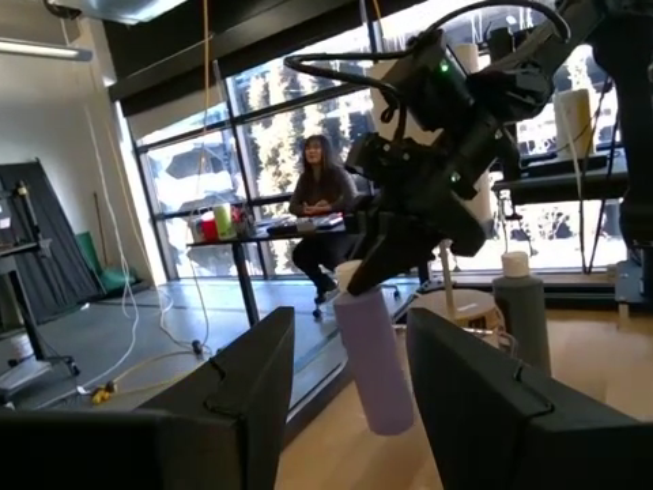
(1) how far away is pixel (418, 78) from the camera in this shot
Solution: 38 centimeters
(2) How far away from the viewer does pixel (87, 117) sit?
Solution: 472 centimeters
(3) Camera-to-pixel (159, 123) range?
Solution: 461 centimeters
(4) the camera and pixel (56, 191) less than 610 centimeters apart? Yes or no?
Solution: Yes
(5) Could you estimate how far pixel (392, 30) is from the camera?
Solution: 335 centimeters
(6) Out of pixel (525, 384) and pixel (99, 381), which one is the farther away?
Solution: Pixel (99, 381)
